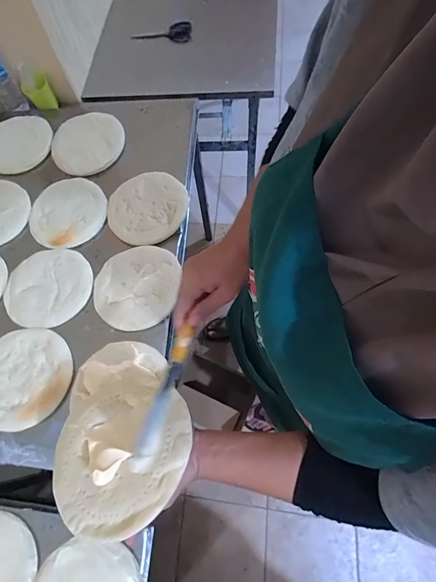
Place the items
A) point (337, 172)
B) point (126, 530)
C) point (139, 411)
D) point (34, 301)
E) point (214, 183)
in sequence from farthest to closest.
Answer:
point (214, 183) > point (34, 301) > point (139, 411) > point (126, 530) > point (337, 172)

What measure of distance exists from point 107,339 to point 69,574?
1.393 ft

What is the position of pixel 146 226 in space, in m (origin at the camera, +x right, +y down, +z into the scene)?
(-0.173, -0.152, 0.778)

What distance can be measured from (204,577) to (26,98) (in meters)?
1.667

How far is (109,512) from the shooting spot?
0.370m

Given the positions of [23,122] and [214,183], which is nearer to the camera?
[23,122]

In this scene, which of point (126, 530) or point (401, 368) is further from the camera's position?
point (126, 530)

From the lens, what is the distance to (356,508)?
0.367 m

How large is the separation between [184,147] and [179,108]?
0.393 ft

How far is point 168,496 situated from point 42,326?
1.588ft

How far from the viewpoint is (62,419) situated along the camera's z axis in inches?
24.26

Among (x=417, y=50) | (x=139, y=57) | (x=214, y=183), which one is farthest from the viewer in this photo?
(x=214, y=183)

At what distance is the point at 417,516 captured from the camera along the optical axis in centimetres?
29.3

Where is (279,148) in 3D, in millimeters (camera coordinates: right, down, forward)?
(56, -135, 327)

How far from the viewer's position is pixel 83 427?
443mm

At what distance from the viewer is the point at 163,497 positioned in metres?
0.362

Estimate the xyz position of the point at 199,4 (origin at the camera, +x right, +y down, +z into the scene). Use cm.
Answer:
(-7.9, -106.4, 125.4)

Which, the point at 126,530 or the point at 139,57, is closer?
the point at 126,530

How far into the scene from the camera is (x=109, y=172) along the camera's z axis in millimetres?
873

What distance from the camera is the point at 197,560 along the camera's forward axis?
114.9 cm

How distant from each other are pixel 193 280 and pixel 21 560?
0.626m

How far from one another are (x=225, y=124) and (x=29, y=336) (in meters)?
0.943

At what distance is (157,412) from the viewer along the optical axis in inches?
14.58
